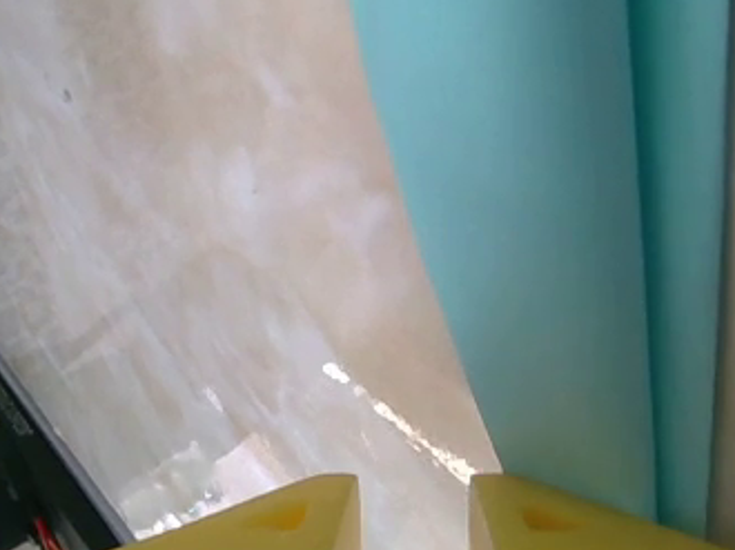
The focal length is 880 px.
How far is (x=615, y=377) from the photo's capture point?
78 mm

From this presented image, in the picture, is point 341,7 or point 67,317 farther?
point 67,317

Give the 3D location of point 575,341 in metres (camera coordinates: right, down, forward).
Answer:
(0.019, 0.006, 0.079)

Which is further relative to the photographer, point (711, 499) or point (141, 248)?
point (141, 248)

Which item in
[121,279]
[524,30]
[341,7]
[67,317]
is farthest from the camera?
[67,317]

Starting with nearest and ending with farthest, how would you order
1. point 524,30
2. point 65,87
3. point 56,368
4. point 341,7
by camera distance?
point 524,30, point 341,7, point 65,87, point 56,368

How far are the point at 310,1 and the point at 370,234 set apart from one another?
0.028m

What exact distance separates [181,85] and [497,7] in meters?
0.076

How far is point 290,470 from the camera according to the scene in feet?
0.530

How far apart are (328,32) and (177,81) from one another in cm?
4.4

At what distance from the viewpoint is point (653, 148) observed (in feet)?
0.216

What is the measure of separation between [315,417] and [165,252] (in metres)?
0.047

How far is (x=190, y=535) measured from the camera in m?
0.079

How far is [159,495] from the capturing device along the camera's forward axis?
10.08 inches

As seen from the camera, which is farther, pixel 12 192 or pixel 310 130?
pixel 12 192

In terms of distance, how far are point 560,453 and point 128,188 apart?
0.109 metres

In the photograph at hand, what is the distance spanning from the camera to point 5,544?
405 mm

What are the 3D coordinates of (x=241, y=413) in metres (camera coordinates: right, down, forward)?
(-0.023, 0.026, 0.170)

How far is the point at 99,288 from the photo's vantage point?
0.714 ft

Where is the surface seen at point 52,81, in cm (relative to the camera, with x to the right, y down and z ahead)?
(-6.5, -4.0, 18.1)

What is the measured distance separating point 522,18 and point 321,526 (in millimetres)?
46

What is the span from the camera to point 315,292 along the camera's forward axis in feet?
0.408

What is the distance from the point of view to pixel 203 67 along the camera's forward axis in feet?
0.404
